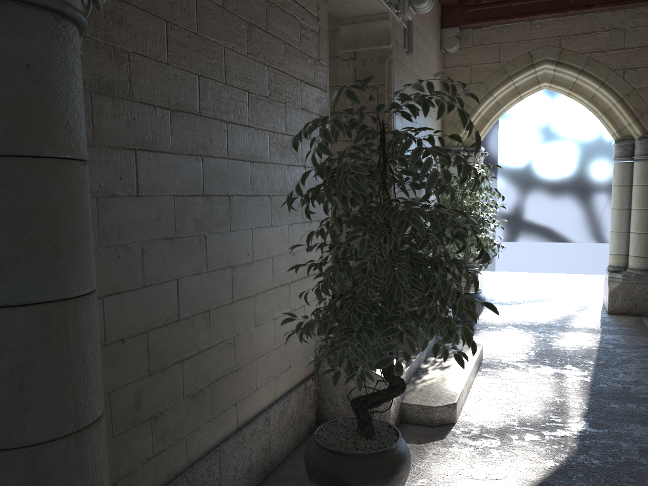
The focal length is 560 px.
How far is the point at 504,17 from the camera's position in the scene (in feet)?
18.3

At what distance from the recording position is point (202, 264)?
197cm

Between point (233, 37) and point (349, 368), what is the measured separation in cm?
130

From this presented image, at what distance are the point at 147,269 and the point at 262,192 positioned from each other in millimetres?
783

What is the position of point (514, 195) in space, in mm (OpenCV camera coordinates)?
(2593, -1008, 7643)

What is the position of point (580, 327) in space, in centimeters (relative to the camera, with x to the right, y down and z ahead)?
(235, 53, 512)

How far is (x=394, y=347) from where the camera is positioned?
178 centimetres

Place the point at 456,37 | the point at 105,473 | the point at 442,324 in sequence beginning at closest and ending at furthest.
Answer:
the point at 105,473 → the point at 442,324 → the point at 456,37

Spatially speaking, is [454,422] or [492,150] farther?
[492,150]

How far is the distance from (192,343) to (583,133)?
683cm

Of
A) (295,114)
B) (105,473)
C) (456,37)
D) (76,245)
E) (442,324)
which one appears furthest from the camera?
(456,37)

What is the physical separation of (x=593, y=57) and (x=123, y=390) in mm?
5540

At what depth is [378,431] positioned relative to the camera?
7.06 ft

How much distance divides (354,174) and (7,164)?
1.24m

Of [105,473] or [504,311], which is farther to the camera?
[504,311]

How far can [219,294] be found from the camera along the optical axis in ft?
6.84

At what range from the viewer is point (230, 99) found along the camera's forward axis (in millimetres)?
2109

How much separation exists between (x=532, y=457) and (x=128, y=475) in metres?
1.84

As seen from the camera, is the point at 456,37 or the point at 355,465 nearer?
the point at 355,465

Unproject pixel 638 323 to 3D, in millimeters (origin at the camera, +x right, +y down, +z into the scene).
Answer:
(2950, 506, 5263)

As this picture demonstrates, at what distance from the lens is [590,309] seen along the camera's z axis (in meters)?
5.90

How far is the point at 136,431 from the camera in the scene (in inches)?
66.3

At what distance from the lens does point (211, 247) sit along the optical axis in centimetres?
202
